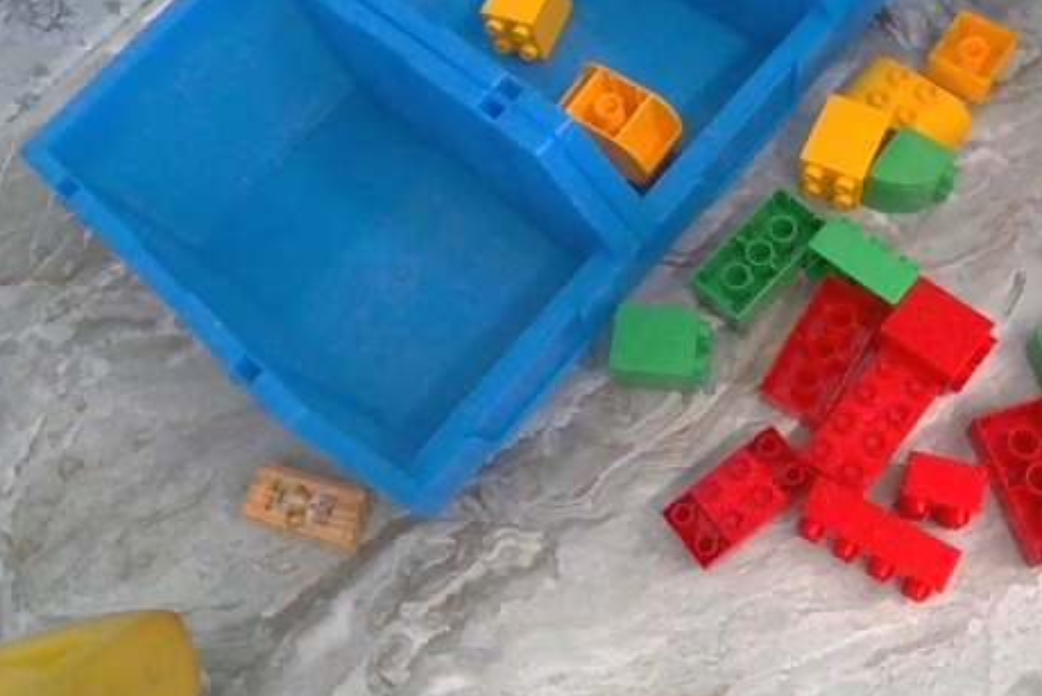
Is the breadth of the red lego at pixel column 943, row 490 smaller than 2.2 centimeters? True or false?
false
What's the depth of the blue bin at pixel column 365, row 198 in this frame? Report lengths in centimetres.
48.9 centimeters
What is the Euclidean distance between the blue bin at pixel column 365, row 198 and the red lego at pixel column 943, row 490? Report lengths in centimetres.
33.0 centimeters
Depth reading at the red lego at pixel column 943, row 490? Report lengths in centimetres.
36.2 centimeters
